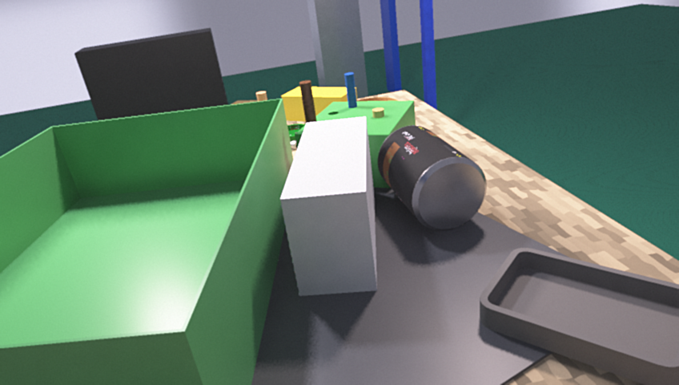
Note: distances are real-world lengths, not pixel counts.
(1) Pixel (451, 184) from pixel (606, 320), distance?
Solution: Approx. 16.4cm
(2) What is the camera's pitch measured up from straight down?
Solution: Approx. 64 deg
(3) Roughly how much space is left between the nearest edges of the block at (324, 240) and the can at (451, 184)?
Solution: Approx. 0.7cm
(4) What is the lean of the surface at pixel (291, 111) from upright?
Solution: Approx. 0 deg
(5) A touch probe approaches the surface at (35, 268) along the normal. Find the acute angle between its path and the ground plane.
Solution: Approx. 90 deg
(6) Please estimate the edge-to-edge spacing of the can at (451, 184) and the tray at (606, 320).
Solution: Approx. 7.2cm
